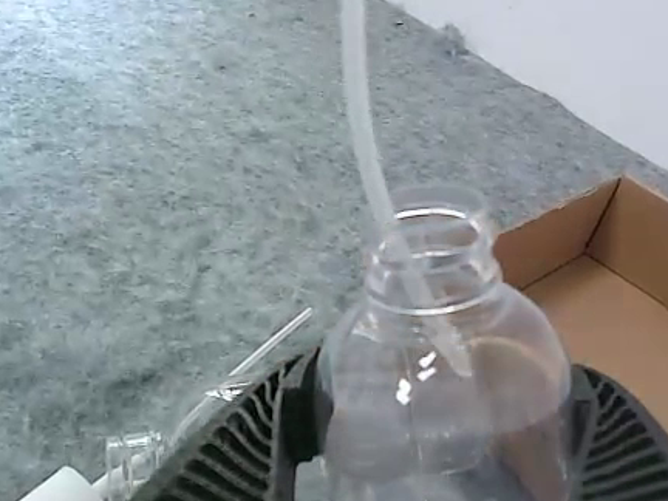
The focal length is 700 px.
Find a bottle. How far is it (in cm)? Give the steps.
Location: (447, 449)
Edge pixels: (317, 395), (568, 395)
Apparent size = 568 - 317 = 251 px
Physical size ~ 4.1 cm
Distance = focal length * physical size / apparent size = 700 * 4.1 / 251 = 11.4 cm
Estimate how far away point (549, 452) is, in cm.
11.0
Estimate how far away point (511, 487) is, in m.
0.112
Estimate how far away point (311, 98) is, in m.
0.533
